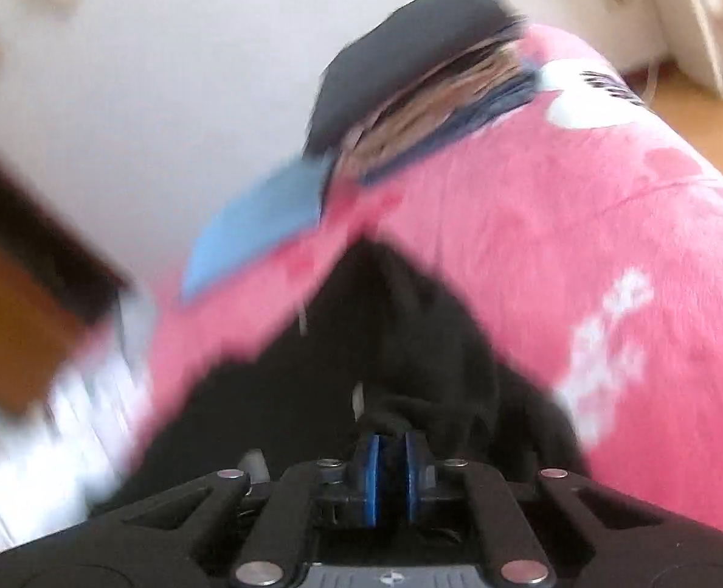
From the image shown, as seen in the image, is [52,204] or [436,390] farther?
[52,204]

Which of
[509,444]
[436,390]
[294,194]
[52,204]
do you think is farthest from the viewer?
[52,204]

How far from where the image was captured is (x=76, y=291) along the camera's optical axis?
91.34 inches

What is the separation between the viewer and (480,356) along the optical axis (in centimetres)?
23.7

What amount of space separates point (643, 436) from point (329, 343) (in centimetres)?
23.7

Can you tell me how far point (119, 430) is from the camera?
48.6 cm

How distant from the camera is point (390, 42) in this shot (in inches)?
17.72

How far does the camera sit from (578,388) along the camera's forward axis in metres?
0.194

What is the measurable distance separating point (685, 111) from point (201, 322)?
1.300 metres

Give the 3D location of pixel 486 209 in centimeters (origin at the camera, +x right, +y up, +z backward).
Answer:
(9.5, 6.6, -33.4)

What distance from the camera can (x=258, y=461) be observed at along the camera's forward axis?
303 mm

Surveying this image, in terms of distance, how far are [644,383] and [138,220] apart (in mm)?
1893

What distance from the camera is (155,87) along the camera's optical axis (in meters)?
1.314

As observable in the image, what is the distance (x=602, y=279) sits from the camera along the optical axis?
22.4cm

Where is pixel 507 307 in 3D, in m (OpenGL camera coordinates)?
(0.086, -0.007, -0.258)

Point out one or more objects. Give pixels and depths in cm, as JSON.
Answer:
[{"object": "black T-shirt", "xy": [409, 343], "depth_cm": 27.3}, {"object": "pink blanket", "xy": [671, 294], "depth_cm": 18.9}]

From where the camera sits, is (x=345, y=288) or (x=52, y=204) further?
(x=52, y=204)

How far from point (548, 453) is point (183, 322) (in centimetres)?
53.7
